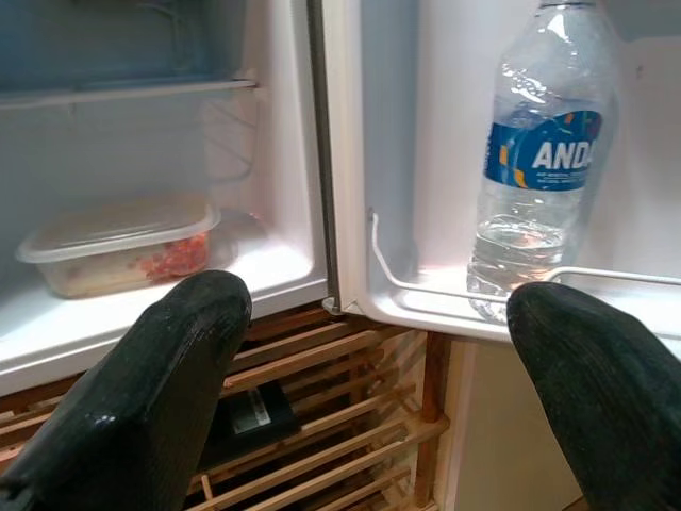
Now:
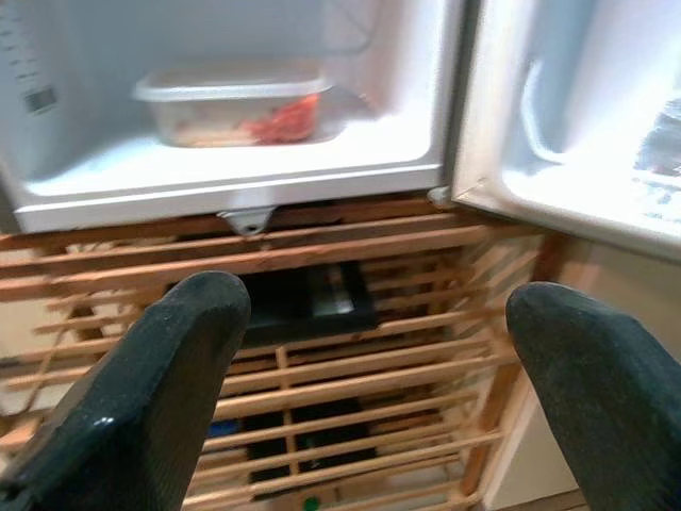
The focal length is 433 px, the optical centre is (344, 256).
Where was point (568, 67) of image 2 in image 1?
[405, 208]
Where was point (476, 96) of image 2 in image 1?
[343, 224]
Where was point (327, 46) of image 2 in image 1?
[211, 177]
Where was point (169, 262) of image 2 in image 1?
hidden
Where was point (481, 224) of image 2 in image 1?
[366, 329]
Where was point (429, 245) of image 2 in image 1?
[327, 356]
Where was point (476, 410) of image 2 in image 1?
[410, 486]
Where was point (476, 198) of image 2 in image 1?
[358, 309]
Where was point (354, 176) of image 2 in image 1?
hidden
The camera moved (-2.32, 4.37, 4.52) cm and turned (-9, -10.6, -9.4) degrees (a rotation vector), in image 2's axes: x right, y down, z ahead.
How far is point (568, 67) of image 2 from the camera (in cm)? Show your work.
Same point in image 1: (405, 208)
Lens distortion: small
Corrected for the turn = (405, 208) rotated by (9, 10.6, 9.4) degrees = (506, 152)
Shift in y = 152 - 67 = 85 px
Pixels from centre = 152 - 256 = -104 px
Depth = (focal length * move down - pixels from centre * move ahead) / shift = (433 * 4.37 - (-104) * 4.52) / 85 = (1892.21 - (-470.08)) / 85 = 2362.29 / 85 = 27.8 cm
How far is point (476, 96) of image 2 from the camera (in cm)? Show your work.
Same point in image 1: (343, 224)
Lens distortion: small
Corrected for the turn = (343, 224) rotated by (9, 10.6, 9.4) degrees = (436, 160)
Shift in y = 160 - 96 = 64 px
Pixels from centre = 160 - 256 = -96 px
Depth = (focal length * move down - pixels from centre * move ahead) / shift = (433 * 4.37 - (-96) * 4.52) / 64 = (1892.21 - (-433.92)) / 64 = 2326.13 / 64 = 36.3 cm
